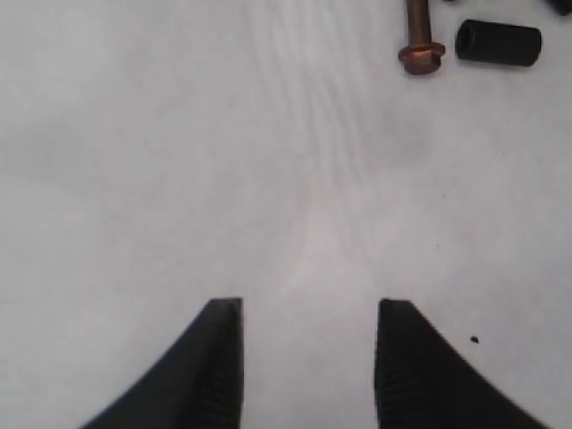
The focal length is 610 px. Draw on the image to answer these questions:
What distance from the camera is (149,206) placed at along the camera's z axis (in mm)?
265

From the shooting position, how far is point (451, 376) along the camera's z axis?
8.8cm

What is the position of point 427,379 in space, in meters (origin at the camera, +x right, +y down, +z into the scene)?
(0.020, 0.023, 0.087)

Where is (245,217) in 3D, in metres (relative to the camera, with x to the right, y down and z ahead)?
(-0.018, 0.001, 0.270)

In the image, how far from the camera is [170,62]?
0.266 m

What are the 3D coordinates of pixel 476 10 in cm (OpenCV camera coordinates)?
(9.2, -9.9, 28.8)

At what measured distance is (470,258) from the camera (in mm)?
284

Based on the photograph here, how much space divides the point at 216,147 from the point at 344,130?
0.059 metres

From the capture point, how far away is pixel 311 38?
276mm

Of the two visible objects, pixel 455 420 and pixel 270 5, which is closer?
pixel 455 420

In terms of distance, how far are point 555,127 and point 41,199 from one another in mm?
235

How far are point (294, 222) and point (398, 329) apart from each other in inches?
6.91

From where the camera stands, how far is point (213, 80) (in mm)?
269

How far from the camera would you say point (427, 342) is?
97mm

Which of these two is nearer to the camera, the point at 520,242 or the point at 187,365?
the point at 187,365

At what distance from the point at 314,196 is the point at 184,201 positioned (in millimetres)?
58

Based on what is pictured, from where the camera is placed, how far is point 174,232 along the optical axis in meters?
0.266

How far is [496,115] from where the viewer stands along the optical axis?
11.30 inches

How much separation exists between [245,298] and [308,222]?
0.044 meters

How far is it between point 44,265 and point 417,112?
0.579 ft

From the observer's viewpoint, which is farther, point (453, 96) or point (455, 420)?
point (453, 96)
